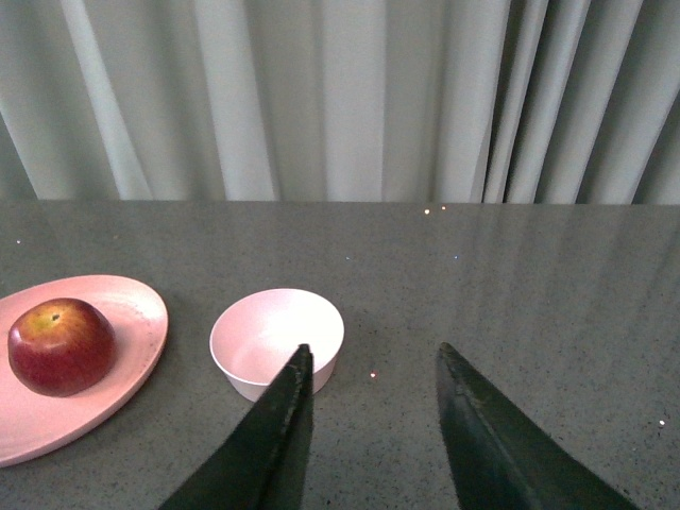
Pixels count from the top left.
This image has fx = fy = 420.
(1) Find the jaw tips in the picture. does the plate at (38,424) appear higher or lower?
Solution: The plate at (38,424) is lower in the picture.
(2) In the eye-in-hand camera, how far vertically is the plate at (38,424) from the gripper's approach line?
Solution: Should be 225 mm down.
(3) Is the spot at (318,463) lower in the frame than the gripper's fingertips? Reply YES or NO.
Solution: YES.
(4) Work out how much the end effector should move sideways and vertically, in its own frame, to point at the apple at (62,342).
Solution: It's 245 mm to the left and 169 mm down in the gripper's frame.
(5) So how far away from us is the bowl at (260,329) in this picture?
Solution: Depth: 438 mm.
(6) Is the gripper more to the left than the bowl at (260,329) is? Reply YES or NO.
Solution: NO
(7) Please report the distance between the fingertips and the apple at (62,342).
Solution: Estimated at 356 mm.
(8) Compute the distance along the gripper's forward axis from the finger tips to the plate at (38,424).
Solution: 158 mm.
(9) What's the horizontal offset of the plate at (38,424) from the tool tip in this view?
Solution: From here, 261 mm to the left.
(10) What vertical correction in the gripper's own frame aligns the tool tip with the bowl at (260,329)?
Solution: In the tool frame, the vertical correction needed to align with the bowl at (260,329) is 212 mm down.
